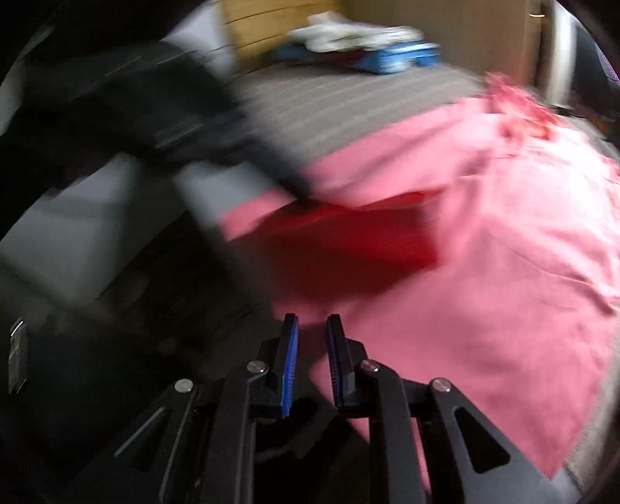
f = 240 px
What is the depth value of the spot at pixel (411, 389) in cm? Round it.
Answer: approximately 7 centimetres
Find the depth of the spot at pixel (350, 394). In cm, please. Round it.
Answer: approximately 7 centimetres
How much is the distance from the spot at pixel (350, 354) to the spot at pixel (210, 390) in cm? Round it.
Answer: approximately 6 centimetres
